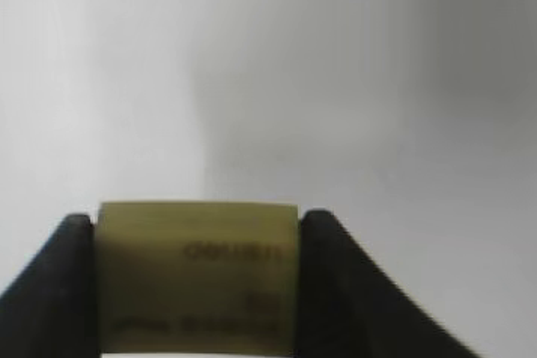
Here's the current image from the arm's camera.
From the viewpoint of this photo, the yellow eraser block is 10.6 cm away.
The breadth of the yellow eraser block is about 2.9 cm.
